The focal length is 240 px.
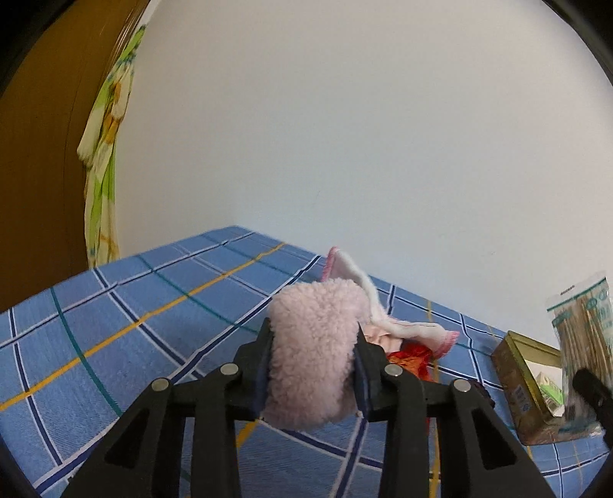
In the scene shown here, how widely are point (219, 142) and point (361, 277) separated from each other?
0.489 meters

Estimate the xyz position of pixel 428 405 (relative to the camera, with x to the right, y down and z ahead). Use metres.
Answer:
(0.041, 0.047, 0.061)

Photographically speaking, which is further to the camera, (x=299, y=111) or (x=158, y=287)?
(x=299, y=111)

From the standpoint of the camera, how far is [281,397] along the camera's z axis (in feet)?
0.270

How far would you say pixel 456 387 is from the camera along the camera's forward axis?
0.061 meters

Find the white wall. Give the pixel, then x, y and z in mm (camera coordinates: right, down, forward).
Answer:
[383, 134], at (142, -240, 374)

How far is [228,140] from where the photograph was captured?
497 millimetres

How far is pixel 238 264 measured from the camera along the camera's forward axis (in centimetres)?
37.4

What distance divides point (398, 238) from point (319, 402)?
0.396m

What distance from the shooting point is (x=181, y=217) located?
24.64 inches

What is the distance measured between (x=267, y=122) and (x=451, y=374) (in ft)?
1.880

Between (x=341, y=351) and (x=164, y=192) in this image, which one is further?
(x=164, y=192)

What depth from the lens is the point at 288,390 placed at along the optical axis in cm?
8.3

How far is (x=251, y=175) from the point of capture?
19.73 inches

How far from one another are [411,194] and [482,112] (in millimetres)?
235

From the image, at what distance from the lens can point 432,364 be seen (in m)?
0.255

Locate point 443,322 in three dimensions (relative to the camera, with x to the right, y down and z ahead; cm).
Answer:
(24.4, 10.5, 36.0)

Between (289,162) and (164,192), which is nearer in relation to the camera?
(289,162)
